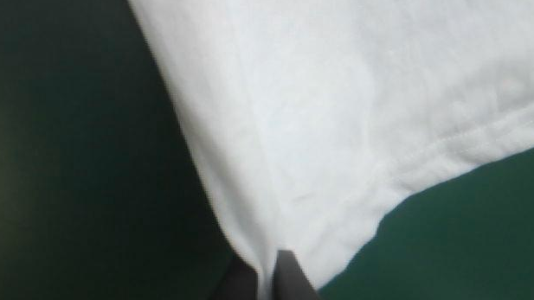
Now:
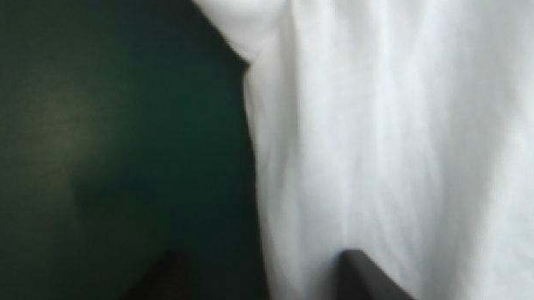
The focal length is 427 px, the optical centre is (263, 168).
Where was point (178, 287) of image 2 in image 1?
on the gripper
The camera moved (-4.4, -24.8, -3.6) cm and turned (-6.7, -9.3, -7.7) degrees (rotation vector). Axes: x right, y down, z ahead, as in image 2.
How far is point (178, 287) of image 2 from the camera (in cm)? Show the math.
Match in image 1: it moves with the camera, so can't triangulate
Depth by eye ≈ 10.3 cm
